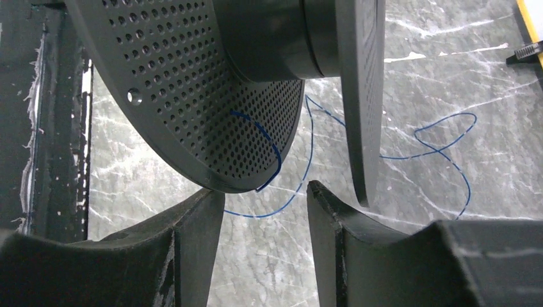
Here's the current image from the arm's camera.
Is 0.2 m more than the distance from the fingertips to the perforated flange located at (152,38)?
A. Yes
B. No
A. Yes

